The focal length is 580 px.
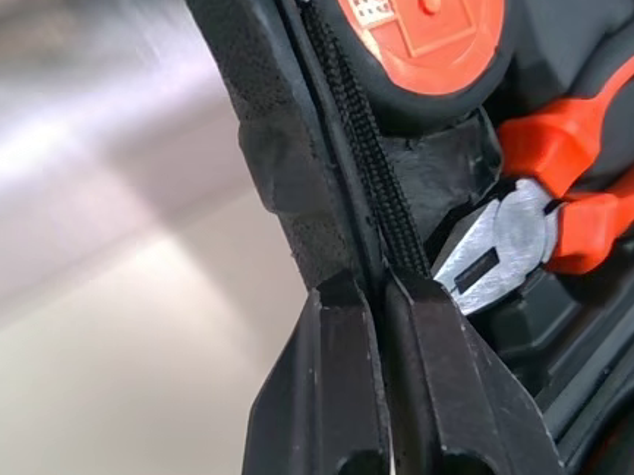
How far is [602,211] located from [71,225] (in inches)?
5.83

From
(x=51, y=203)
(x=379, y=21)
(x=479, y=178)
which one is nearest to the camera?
(x=379, y=21)

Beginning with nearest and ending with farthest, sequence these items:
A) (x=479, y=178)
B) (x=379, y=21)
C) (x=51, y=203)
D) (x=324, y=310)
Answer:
(x=324, y=310), (x=379, y=21), (x=479, y=178), (x=51, y=203)

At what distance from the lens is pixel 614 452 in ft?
0.42

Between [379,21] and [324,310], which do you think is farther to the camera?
[379,21]

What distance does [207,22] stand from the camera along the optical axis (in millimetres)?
92

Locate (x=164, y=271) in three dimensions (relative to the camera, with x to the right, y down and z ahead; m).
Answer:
(-0.044, 0.010, 0.166)

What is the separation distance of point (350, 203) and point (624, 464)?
93mm

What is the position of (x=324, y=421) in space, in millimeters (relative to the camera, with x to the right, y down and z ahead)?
(1, 20, 61)

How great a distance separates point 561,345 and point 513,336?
1.1 centimetres

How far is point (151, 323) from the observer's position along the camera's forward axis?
15.3 cm

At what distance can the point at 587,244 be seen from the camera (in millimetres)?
137

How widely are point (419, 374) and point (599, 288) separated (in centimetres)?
9.6

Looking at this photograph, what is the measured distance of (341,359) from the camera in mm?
69

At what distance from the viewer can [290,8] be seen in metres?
0.09

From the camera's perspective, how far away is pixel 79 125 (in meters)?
0.21

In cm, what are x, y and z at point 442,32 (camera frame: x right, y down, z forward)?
(2.3, -3.8, 10.8)

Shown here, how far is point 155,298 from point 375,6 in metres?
0.10

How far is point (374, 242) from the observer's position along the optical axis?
0.09 m

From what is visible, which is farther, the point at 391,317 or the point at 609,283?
the point at 609,283

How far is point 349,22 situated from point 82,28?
0.19m

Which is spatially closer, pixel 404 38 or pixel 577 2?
pixel 404 38

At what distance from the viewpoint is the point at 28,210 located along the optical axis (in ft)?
0.58
